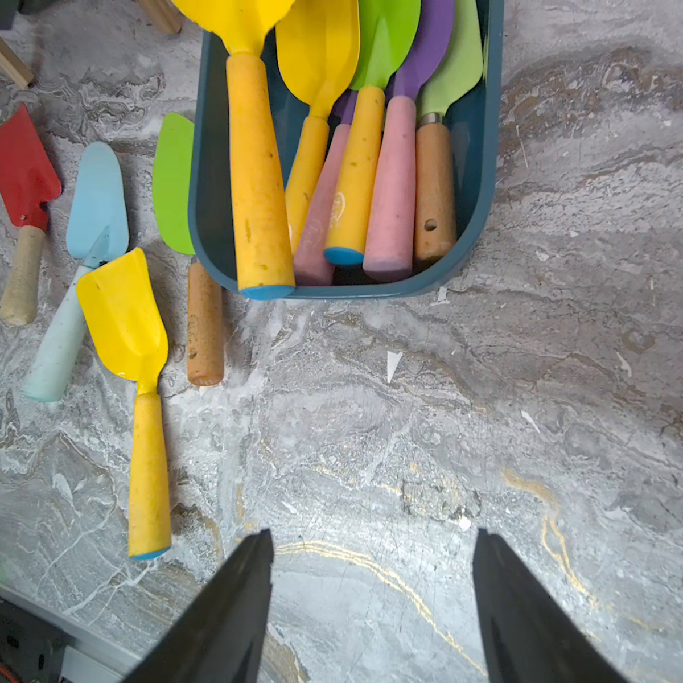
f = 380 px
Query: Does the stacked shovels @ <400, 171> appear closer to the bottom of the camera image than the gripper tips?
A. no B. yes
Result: A
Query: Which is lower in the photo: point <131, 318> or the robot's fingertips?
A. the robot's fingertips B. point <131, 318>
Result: A
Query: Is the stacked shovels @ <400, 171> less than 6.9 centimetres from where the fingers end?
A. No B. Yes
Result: A
